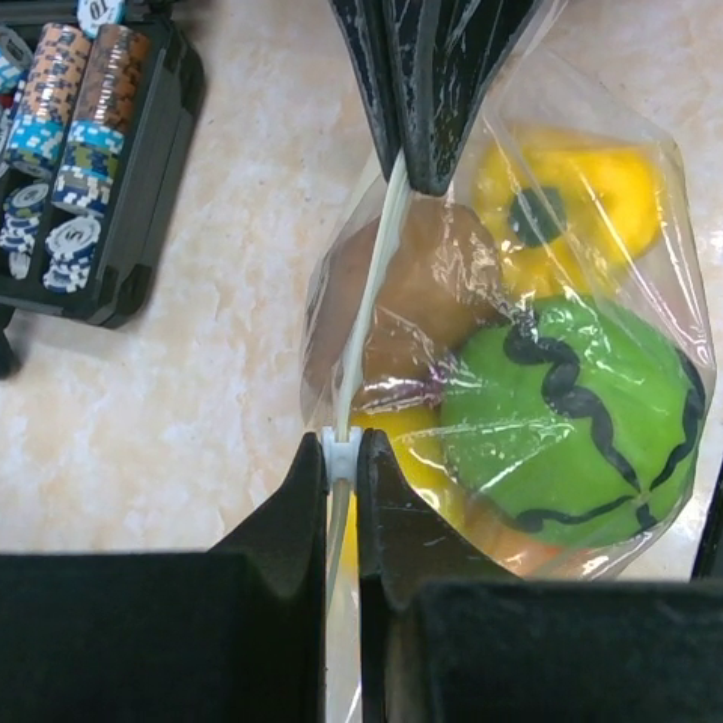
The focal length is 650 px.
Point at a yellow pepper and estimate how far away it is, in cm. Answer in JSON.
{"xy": [580, 187], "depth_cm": 22.1}
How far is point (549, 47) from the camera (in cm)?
37.7
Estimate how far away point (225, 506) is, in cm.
40.9
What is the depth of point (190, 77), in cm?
44.3
